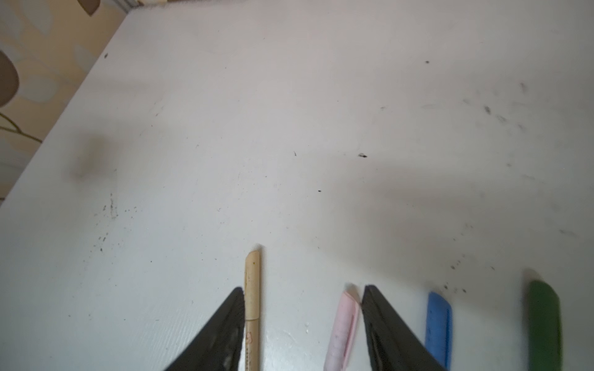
<question>At what distance from the camera does the green pen @ 544,324 appear?</question>
<answer>5.5 inches.</answer>
<question>Calculate the distance from the green pen @ 544,324 to the point at 130,229.</question>
<answer>17.0 inches.</answer>
<question>i need the depth for the point at 189,91</question>
<answer>14.0 inches.</answer>
<question>Which is the far one, the point at 232,341 or the point at 188,161?</question>
<answer>The point at 188,161.</answer>
<question>Depth comparison between the point at 412,24 and the point at 367,214: which is farther?</question>
<answer>The point at 412,24.</answer>
<question>Let me know the depth of the point at 130,229.</question>
<answer>11.5 inches.</answer>
<question>Range to the point at 479,132?</question>
<answer>7.9 inches.</answer>
<question>Estimate, in the real 3D scene, the distance from the point at 188,161 to the point at 189,91.</question>
<answer>5.2 inches.</answer>
